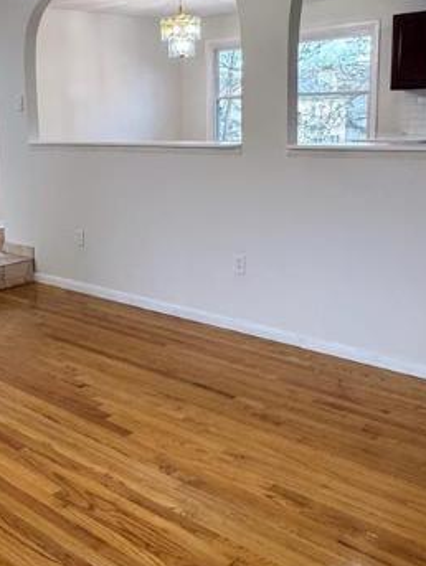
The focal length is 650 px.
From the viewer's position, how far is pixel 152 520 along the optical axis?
2234mm

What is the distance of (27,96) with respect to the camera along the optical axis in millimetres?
4754

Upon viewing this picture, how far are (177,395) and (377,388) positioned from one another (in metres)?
0.96

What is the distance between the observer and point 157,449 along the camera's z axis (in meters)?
2.68

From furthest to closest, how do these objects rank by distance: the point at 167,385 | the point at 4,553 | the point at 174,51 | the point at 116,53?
the point at 116,53 → the point at 174,51 → the point at 167,385 → the point at 4,553

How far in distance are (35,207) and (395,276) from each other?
113 inches

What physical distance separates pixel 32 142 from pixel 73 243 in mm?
867

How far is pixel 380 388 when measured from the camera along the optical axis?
329 centimetres

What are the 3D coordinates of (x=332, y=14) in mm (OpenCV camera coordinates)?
(1232, -2840, 6829)

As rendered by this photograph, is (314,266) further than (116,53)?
No

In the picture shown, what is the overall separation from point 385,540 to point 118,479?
94cm

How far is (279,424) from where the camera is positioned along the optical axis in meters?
2.92

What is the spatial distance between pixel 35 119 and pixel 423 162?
2.98 meters

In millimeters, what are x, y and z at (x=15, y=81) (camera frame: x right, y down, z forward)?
(-1531, -1565, 4756)

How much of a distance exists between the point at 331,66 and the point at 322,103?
0.39 metres

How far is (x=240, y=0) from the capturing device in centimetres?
351

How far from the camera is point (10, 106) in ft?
16.0

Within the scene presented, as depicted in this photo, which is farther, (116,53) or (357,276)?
(116,53)

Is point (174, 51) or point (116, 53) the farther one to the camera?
point (116, 53)

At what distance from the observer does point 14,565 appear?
1.99 metres

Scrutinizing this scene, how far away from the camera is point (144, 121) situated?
8267 millimetres

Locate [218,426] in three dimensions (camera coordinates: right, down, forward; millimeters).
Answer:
(11, 615, 2884)

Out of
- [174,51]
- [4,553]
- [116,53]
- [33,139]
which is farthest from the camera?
[116,53]
